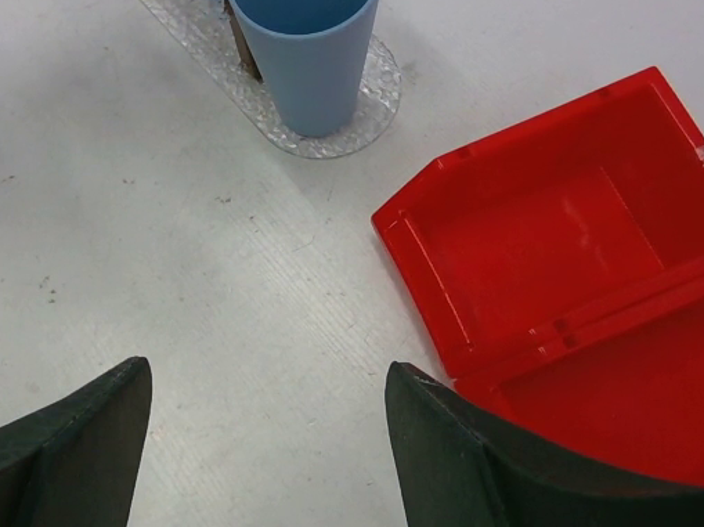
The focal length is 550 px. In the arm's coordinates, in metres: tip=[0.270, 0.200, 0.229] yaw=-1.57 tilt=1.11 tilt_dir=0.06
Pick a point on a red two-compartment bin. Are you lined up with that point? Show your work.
Red two-compartment bin: at (553, 246)
Spot straight below the gripper: (310, 414)
Error right in the image ≈ 0.170 m
Error up in the image ≈ 0.114 m
Image right, in the arm's axes = (cos(yaw), sin(yaw)) = (cos(-1.57), sin(-1.57)) = (0.001, -1.000)
Image up, in the arm's axes = (-sin(yaw), cos(yaw)) = (1.000, 0.001)
Move = error right * image right + error up * image up = 0.170 * (0.001, -1.000) + 0.114 * (1.000, 0.001) = (0.114, -0.170) m
New position = tip + move = (0.270, 0.200) + (0.114, -0.170) = (0.384, 0.030) m
Length of the move = sqrt(0.114^2 + (-0.170)^2) = 0.205 m
Lined up (within 0.02 m)? 0.205 >= 0.02, so no
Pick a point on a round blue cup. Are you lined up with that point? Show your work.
Round blue cup: at (286, 14)
Spot straight below the gripper: (310, 414)
Error right in the image ≈ -0.009 m
Error up in the image ≈ 0.261 m
Image right, in the arm's axes = (cos(yaw), sin(yaw)) = (cos(-1.57), sin(-1.57)) = (0.001, -1.000)
Image up, in the arm's axes = (-sin(yaw), cos(yaw)) = (1.000, 0.001)
Move = error right * image right + error up * image up = -0.009 * (0.001, -1.000) + 0.261 * (1.000, 0.001) = (0.261, 0.009) m
New position = tip + move = (0.270, 0.200) + (0.261, 0.009) = (0.531, 0.209) m
Length of the move = sqrt(0.261^2 + 0.009^2) = 0.261 m
Lined up (within 0.02 m)? 0.261 >= 0.02, so no
